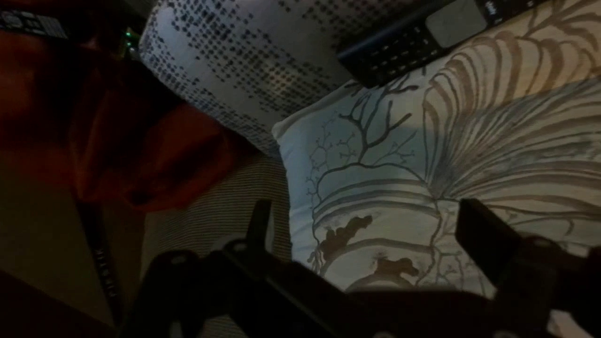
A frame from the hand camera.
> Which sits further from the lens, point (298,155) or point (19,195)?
My answer is point (19,195).
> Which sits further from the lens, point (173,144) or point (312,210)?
My answer is point (173,144).
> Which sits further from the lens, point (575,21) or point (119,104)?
My answer is point (119,104).
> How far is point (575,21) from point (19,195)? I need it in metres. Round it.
0.93 meters or so.
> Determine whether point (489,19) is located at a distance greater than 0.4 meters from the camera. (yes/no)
no
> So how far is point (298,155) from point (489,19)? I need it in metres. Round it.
Somewhere around 0.22 meters.
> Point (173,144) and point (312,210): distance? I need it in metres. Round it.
About 0.38 meters, straight-line.
